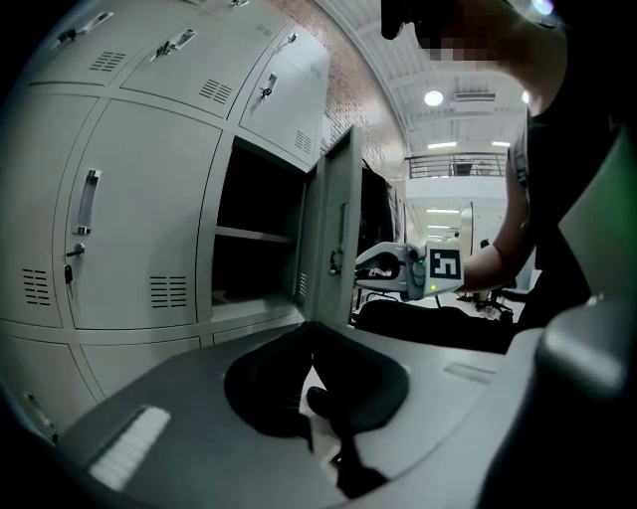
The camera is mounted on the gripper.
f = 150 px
how far away is the spot at [322, 251] from the camera in this shot
Give it in meters. Answer: The depth is 0.282m.
How far from the camera would you say the open door at [336, 239] is? Give it in meters. Answer: The depth is 0.243m.
Distance, the open door at [336, 239] to the spot at [289, 277]? Give it in meters. Answer: ~0.285m
Would you say the spot at [308, 240] lies more than 0.2m from where the camera is? Return a boolean. Answer: True
